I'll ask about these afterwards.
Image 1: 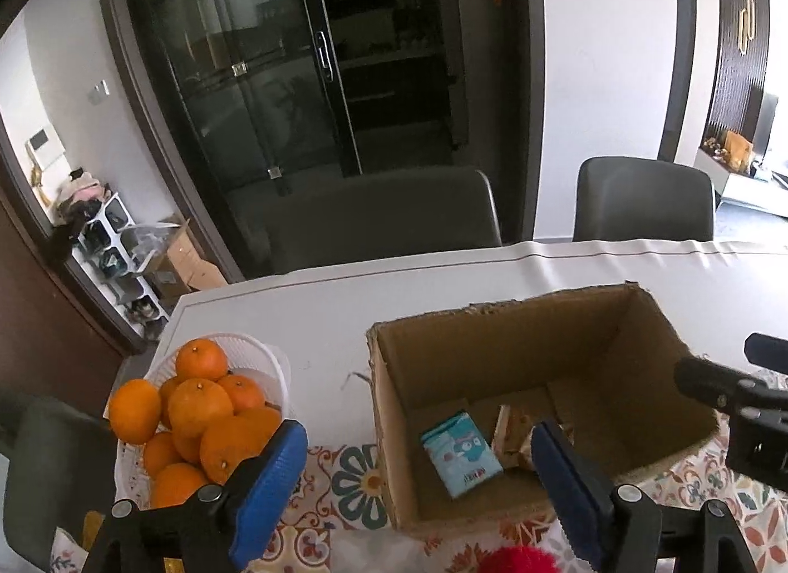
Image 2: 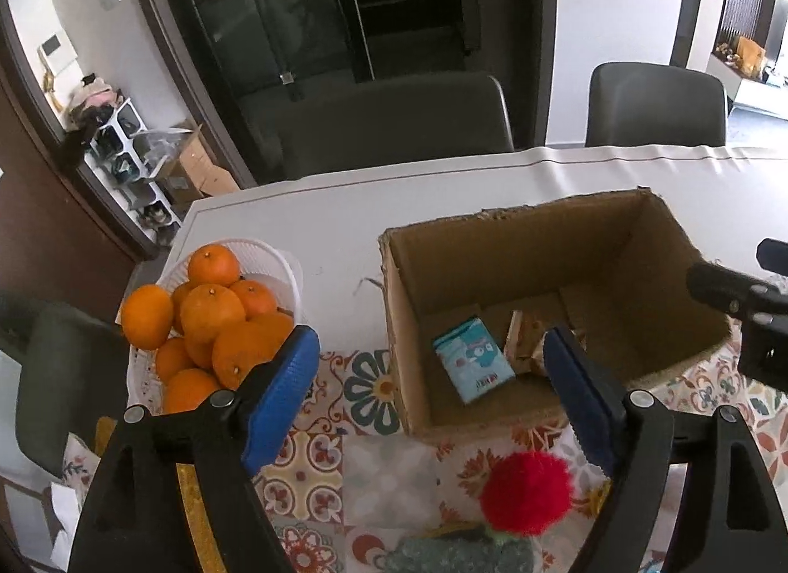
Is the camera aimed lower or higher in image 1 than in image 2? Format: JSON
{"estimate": "higher"}
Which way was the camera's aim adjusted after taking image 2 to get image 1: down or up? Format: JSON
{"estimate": "up"}
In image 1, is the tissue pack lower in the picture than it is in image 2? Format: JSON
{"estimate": "yes"}
